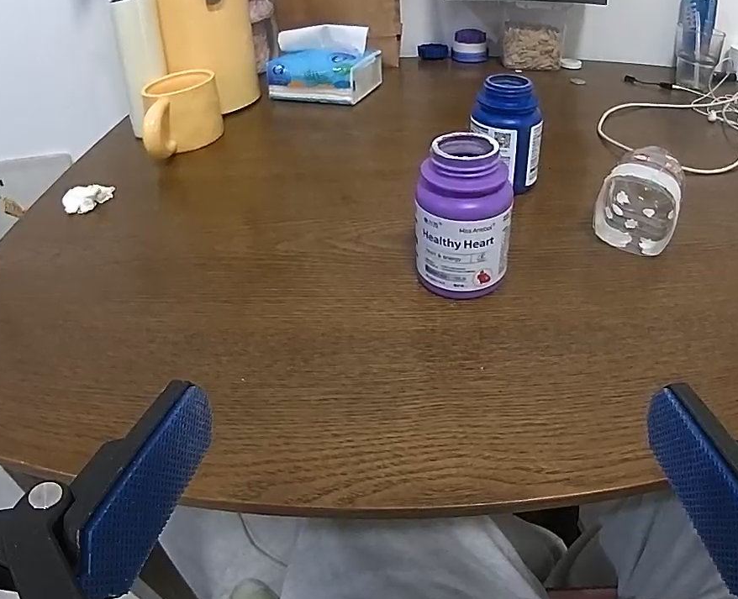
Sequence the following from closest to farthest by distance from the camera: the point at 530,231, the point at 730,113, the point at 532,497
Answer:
the point at 532,497 → the point at 530,231 → the point at 730,113

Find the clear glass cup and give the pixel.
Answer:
(640, 210)

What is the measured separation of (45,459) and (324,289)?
0.225m

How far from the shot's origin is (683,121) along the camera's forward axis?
0.570 meters

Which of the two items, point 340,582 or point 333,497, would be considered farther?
point 340,582

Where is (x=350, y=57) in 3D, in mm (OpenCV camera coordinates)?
(-30, -315, 629)

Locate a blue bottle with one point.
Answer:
(508,132)

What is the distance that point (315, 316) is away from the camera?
1.129ft

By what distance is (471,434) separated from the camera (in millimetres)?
264

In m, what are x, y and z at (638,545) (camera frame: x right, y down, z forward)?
(0.231, 0.230, 0.383)

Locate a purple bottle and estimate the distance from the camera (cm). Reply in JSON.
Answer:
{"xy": [463, 216], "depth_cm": 30.2}

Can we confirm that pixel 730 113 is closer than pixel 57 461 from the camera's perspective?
No

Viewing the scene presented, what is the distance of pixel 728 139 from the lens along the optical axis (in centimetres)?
52.2

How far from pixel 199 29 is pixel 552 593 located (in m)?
0.732

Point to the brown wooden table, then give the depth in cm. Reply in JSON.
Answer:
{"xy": [264, 340], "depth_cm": 33.1}

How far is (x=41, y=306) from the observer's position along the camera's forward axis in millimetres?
368

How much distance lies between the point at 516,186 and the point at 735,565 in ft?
1.328

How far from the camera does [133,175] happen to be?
536 mm

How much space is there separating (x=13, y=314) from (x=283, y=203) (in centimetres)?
26.6

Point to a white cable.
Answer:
(724, 170)

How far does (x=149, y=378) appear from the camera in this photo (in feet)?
1.015

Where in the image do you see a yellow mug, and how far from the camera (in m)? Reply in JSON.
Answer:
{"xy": [181, 111], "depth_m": 0.538}

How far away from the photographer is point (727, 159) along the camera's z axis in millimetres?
482
